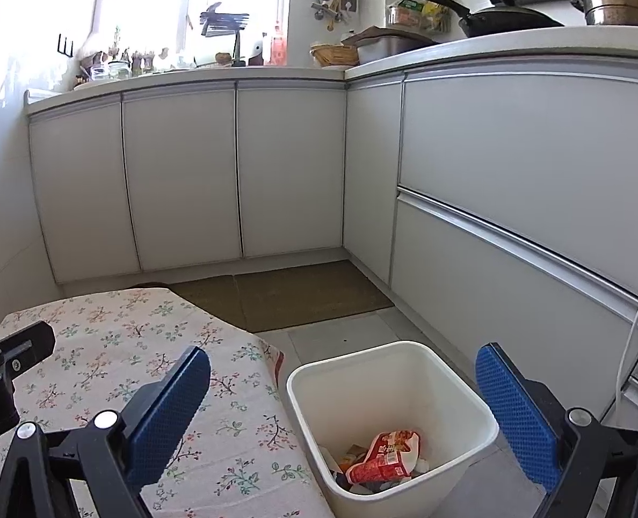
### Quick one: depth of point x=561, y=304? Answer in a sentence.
I'd estimate 42.8 centimetres.

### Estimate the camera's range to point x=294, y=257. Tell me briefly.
132.0 centimetres or so.

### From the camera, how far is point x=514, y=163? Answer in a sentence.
I'd say 49.4 centimetres.

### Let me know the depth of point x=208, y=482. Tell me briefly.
Estimated at 27.2 centimetres.

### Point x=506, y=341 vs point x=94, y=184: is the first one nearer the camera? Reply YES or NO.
YES

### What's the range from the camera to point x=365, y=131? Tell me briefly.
102.5 centimetres from the camera.

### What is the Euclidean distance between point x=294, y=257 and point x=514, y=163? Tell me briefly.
About 95.0 centimetres apart.

